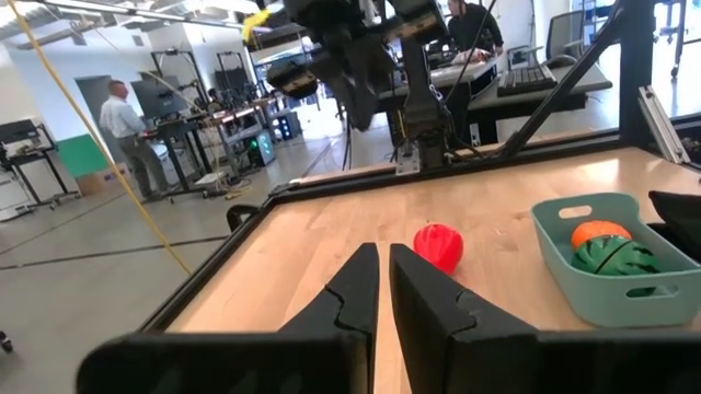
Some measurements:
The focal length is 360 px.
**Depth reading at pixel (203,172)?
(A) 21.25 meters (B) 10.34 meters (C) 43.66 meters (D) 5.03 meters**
(D) 5.03 meters

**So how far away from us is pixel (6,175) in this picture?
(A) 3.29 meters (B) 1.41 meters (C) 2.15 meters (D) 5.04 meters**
(D) 5.04 meters

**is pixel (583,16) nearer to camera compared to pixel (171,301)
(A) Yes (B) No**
(B) No

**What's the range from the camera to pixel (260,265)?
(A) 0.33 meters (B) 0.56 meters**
(B) 0.56 meters

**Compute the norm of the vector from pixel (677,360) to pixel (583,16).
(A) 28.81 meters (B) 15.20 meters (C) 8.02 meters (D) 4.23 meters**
(D) 4.23 meters

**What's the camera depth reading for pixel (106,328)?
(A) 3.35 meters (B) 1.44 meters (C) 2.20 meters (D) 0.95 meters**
(C) 2.20 meters

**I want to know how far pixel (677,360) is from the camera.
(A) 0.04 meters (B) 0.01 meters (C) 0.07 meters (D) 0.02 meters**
(A) 0.04 meters

